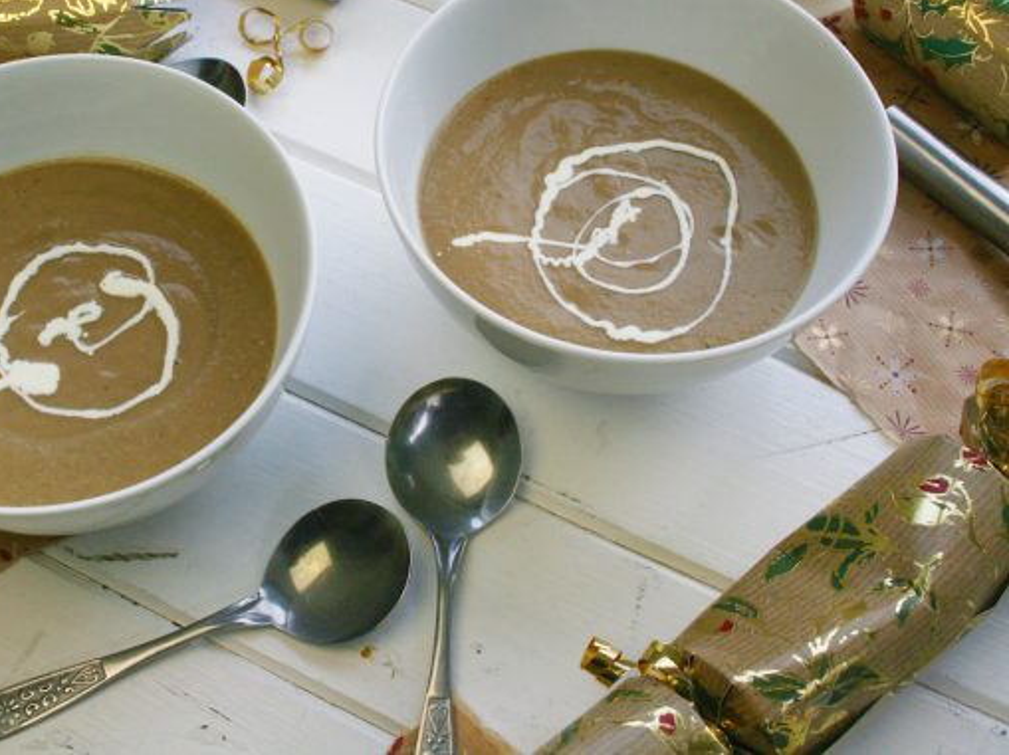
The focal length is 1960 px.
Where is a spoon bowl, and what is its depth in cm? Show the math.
Location: (454, 456)
Endpoints: (452, 536), (454, 379)
Span in the image = sqrt((454 - 452)^2 + (536 - 379)^2) = 157 px
True span: about 4.6 cm
Depth = focal length * true span / span in the image = 1960 * 4.6 / 157 = 57.4 cm
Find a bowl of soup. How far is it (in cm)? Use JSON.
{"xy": [52, 294], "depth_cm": 59.7}
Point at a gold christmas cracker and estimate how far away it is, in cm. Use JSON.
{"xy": [2, 16], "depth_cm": 64.3}
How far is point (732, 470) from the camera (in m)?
0.579
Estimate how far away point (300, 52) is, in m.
0.667
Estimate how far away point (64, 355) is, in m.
0.585
